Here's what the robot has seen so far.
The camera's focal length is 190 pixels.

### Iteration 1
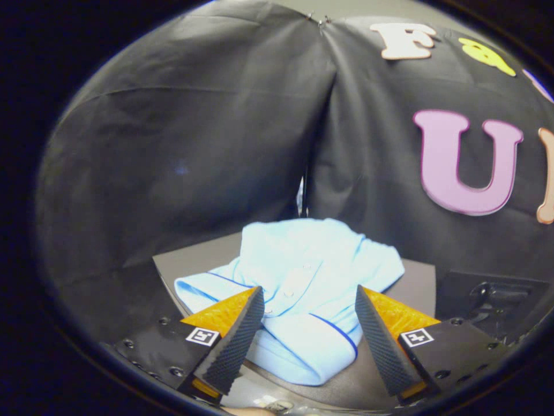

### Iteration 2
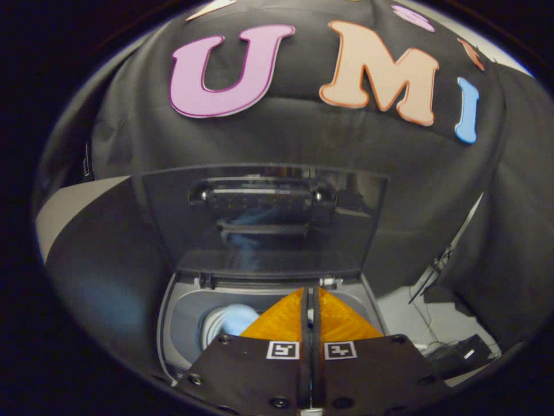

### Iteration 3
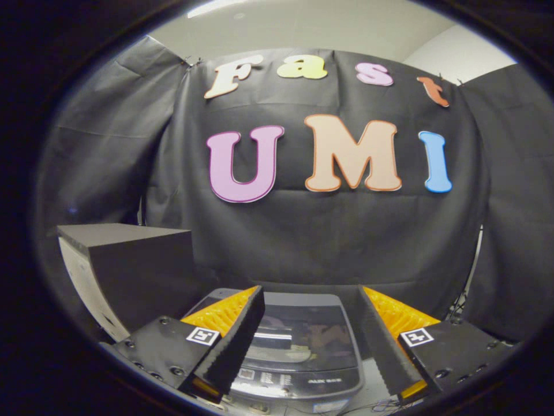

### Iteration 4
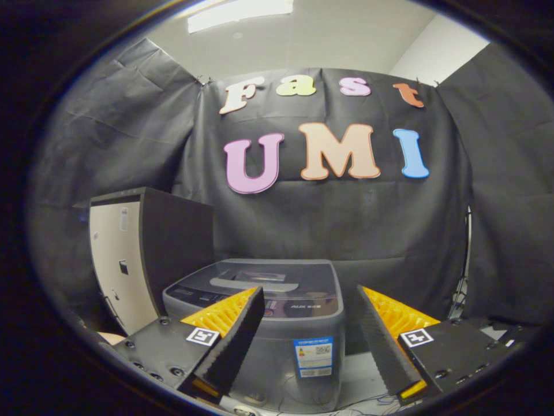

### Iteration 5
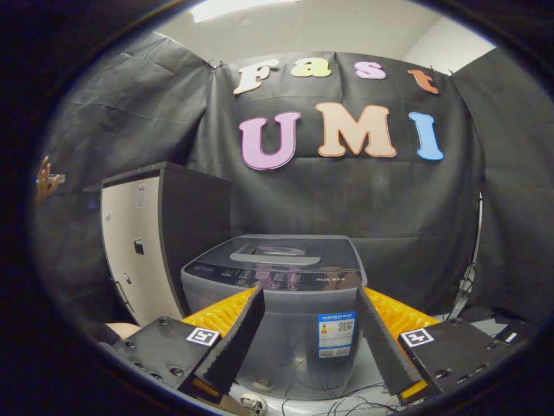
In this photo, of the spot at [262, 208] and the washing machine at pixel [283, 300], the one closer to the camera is the washing machine at pixel [283, 300].
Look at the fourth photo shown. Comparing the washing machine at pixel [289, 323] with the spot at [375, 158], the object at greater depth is the spot at [375, 158].
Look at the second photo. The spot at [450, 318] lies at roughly sixty-six centimetres from the camera.
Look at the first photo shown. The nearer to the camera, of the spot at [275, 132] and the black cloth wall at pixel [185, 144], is the black cloth wall at pixel [185, 144].
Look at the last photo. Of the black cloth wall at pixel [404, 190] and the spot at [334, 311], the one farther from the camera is the black cloth wall at pixel [404, 190].
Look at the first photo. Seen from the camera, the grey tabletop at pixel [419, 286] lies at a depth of eighteen centimetres.
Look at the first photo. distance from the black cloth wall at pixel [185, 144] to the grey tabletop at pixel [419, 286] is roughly forty-seven centimetres
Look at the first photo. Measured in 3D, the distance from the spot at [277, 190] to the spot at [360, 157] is twenty-seven centimetres.
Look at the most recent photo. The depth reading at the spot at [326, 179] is seventy-four centimetres.
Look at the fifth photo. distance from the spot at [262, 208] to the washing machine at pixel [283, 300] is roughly sixty centimetres
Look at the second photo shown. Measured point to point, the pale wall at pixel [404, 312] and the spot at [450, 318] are forty-two centimetres apart.
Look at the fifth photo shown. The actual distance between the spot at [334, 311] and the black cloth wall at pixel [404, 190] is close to sixty-six centimetres.
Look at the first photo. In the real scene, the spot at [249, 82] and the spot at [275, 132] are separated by sixteen centimetres, point to point.
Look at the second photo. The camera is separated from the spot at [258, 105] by thirty-six centimetres.
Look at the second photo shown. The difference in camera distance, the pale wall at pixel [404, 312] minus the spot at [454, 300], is twenty-two centimetres.
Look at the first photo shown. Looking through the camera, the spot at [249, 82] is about thirty-four centimetres away.
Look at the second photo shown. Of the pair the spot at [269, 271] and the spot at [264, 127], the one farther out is the spot at [264, 127].
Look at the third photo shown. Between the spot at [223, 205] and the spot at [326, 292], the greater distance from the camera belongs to the spot at [223, 205].
